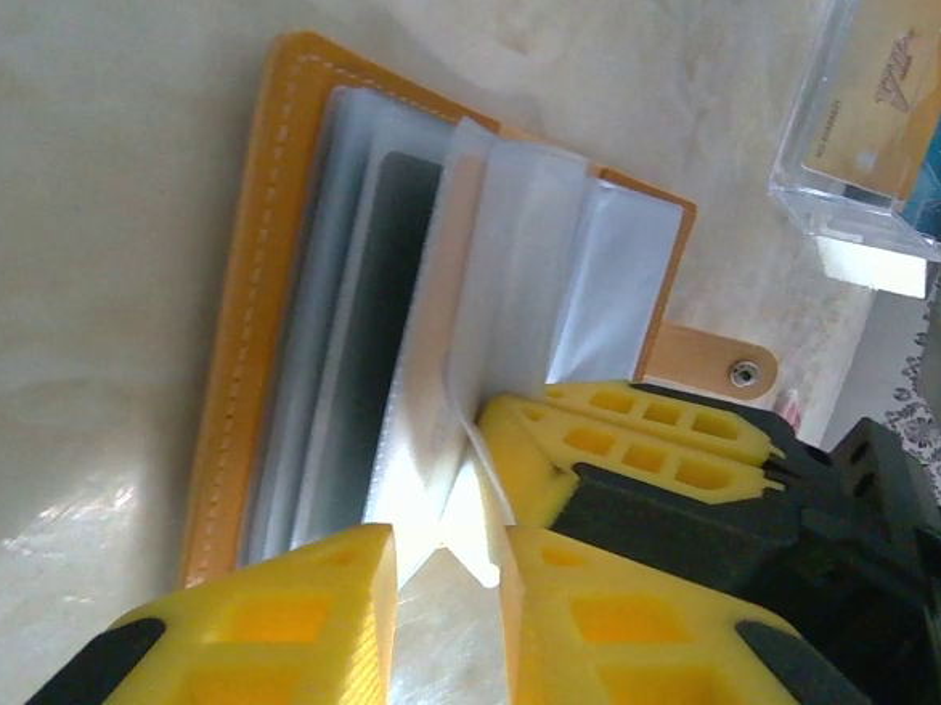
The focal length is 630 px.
[request] What's the distance between the gripper's fingertips and the dark card at pixel (399, 320)? A rough figure will do.
[reply] Around 50 mm, I'd say.
